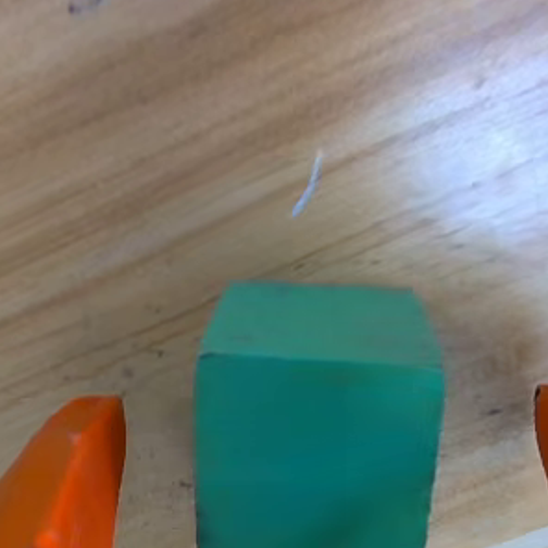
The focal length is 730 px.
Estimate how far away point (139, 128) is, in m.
0.141
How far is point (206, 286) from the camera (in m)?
0.153
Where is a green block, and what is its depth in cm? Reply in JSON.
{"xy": [315, 423], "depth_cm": 11.9}
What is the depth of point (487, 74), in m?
0.134
